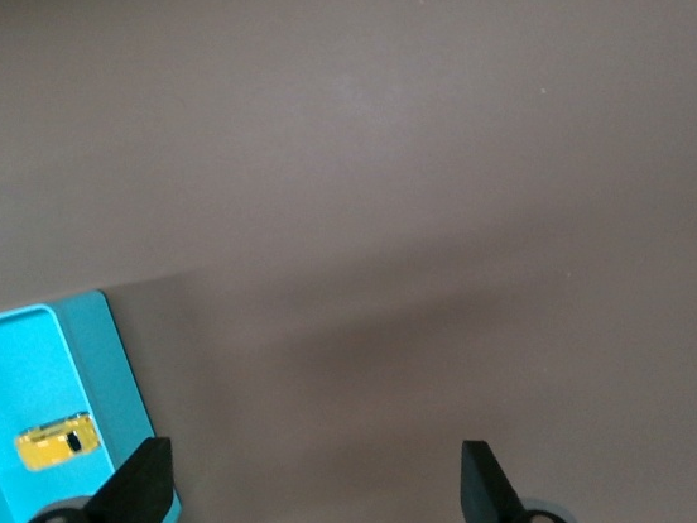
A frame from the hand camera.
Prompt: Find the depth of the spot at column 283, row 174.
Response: 53.8 cm

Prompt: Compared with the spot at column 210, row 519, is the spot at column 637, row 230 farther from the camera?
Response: no

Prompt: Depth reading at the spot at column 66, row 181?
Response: 55.2 cm

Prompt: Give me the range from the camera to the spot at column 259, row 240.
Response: 55.3 cm

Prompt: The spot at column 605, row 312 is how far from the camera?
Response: 54.8 cm

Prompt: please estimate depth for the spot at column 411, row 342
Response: 56.5 cm

